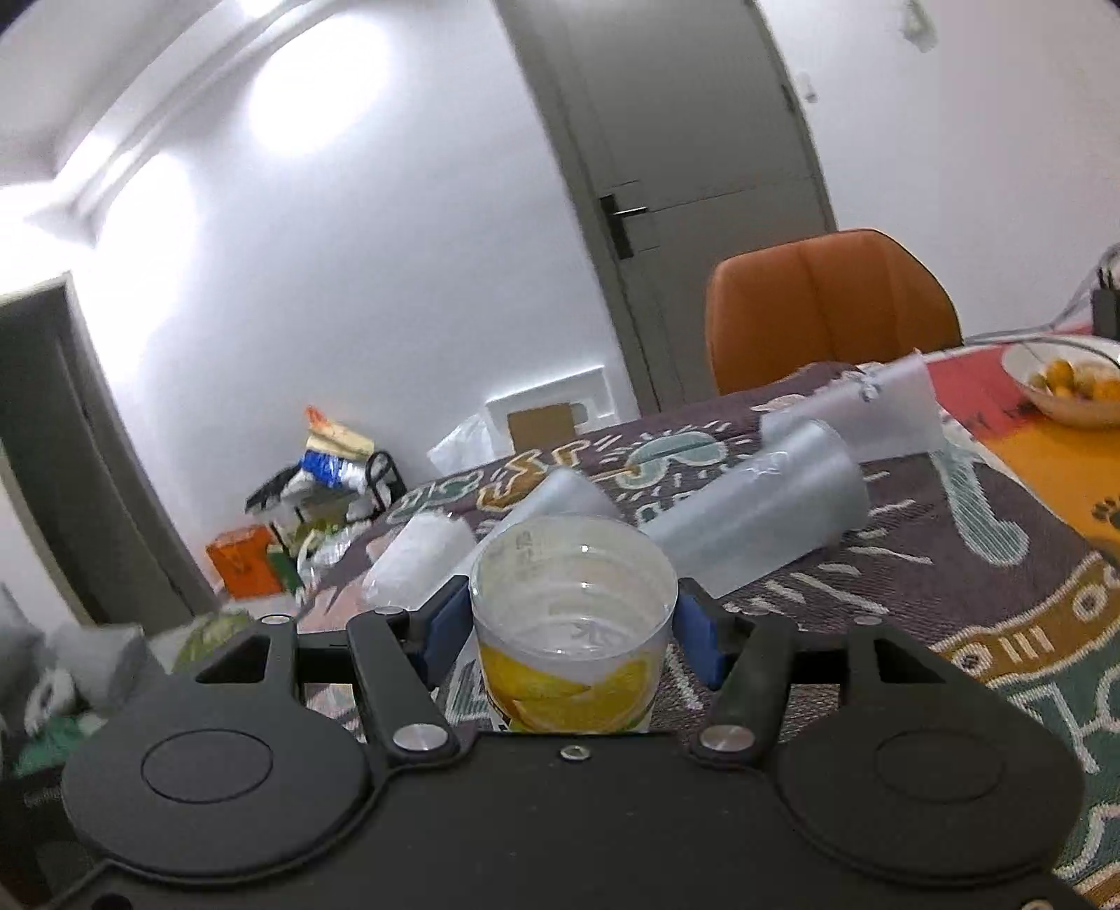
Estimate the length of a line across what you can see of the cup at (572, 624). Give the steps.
Actual size ≈ 4.4 cm
Edges: (474, 624), (670, 624)
Size in pixels = 670 − 474 = 196 px
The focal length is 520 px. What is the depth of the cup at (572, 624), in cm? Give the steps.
Depth = focal length × actual size ÷ size in pixels = 520 × 4.4 ÷ 196 = 11.7 cm
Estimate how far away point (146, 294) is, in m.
1.802
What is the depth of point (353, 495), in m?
1.905
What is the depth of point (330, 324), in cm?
184.2
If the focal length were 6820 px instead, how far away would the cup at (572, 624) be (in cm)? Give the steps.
Depth = focal length × actual size ÷ size in pixels = 6820 × 4.4 ÷ 196 = 153.1 cm
